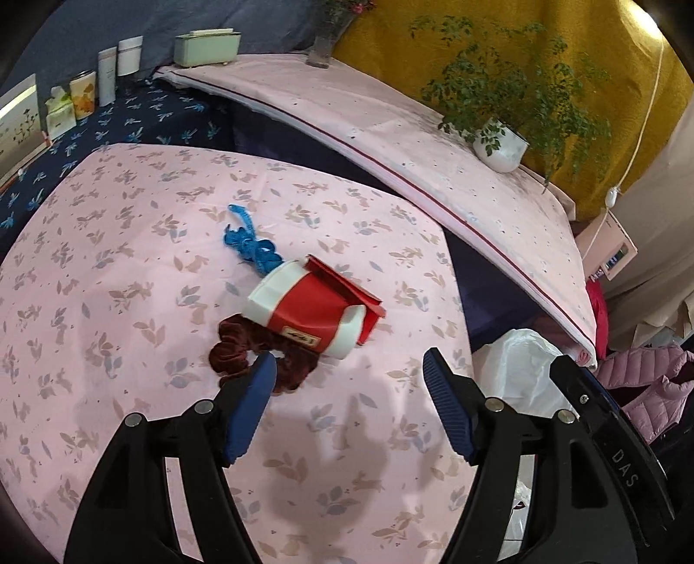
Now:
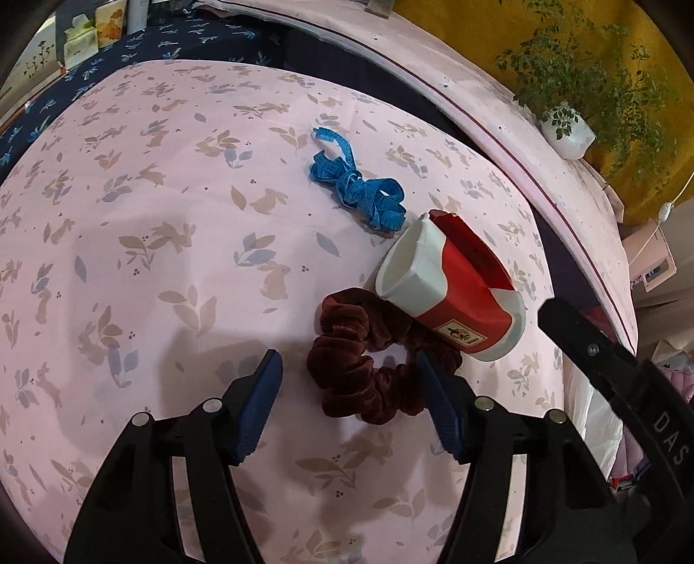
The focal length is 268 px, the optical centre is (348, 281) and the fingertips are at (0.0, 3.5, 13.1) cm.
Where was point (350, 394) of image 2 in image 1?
[230, 374]
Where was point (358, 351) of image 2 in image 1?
[234, 349]
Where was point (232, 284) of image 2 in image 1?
[174, 317]
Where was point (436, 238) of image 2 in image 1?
[290, 276]
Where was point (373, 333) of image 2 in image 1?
[248, 340]
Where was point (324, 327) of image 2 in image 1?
[220, 337]
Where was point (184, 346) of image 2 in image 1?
[147, 353]
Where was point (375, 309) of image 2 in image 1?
[247, 325]
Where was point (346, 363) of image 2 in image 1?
[223, 355]
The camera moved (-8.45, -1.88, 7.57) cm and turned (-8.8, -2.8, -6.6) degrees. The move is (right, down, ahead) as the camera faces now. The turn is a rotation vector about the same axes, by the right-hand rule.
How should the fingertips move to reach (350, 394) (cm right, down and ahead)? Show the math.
Match in image 1: (230, 374)
Lens distortion: too large to triangulate
Estimated depth ≈ 11.1 cm
Right of the camera ≈ 0.1 cm
Down from the camera ≈ 5.0 cm
Offset = (right, down, depth) − fingertips = (0.1, 5.0, 11.1) − (0.0, 3.5, 13.1) = (0.1, 1.5, -2.0) cm
If I closed now, would that point be between the fingertips? yes
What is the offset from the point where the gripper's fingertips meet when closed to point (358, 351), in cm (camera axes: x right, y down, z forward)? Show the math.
Match in image 1: (234, 349)
Lens distortion: too large to triangulate
Estimated depth ≈ 11.9 cm
Right of the camera = (x − centre x) × depth / focal length = (358 − 348) × 11.9 / 268 = 0.4 cm
Down from the camera = (y − centre y) × depth / focal length = (351 − 281) × 11.9 / 268 = 3.1 cm
Offset = (right, down, depth) − fingertips = (0.4, 3.1, 11.9) − (0.0, 3.5, 13.1) = (0.4, -0.4, -1.2) cm
If I closed now, would that point be between the fingertips? yes
